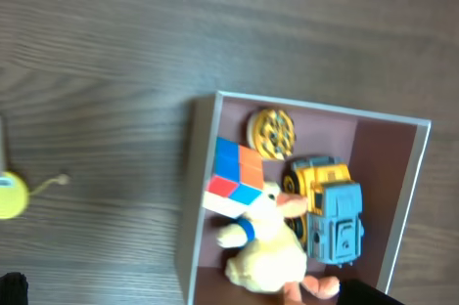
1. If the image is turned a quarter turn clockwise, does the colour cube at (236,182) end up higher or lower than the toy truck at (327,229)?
Higher.
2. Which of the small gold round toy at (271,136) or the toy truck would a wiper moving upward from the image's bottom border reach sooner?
The toy truck.
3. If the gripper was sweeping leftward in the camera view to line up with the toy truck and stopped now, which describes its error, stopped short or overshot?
Overshot.
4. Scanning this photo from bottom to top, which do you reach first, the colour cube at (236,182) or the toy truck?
The toy truck.
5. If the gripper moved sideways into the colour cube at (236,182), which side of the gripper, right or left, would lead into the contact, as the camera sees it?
Right.
